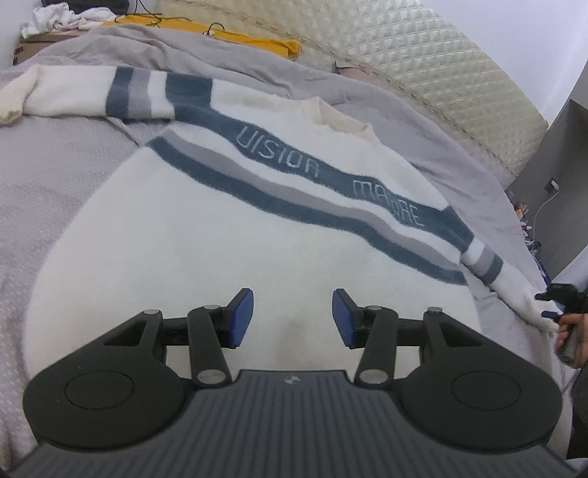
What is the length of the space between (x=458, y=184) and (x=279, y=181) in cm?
64.9

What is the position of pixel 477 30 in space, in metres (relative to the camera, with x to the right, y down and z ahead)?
(0.746, -0.811, 0.681)

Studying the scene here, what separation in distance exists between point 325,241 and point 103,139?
312mm

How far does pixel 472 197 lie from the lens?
0.715 meters

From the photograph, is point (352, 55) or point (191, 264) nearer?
point (191, 264)

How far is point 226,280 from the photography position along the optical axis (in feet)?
0.720

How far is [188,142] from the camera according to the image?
12.46 inches

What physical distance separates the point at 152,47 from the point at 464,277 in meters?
0.774

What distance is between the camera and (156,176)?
259 mm

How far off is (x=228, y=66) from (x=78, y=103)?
388mm

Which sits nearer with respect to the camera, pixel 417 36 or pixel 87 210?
pixel 87 210

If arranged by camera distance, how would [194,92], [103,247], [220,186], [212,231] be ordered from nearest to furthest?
[103,247] < [212,231] < [220,186] < [194,92]

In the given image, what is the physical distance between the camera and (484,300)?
15.33 inches

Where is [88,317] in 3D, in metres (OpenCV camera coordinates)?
(-0.143, 0.060, 0.146)

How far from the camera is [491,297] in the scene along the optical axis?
0.411 m

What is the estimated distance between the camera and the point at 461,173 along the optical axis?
73.7 centimetres

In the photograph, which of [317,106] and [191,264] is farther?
[317,106]

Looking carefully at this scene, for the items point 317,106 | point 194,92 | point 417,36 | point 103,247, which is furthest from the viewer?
point 417,36

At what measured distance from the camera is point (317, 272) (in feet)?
0.868

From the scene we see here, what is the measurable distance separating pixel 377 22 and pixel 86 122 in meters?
0.933

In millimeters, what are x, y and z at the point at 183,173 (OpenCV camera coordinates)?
(-119, -64, 280)

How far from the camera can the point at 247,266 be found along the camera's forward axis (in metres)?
0.238

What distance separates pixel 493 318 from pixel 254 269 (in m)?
0.425
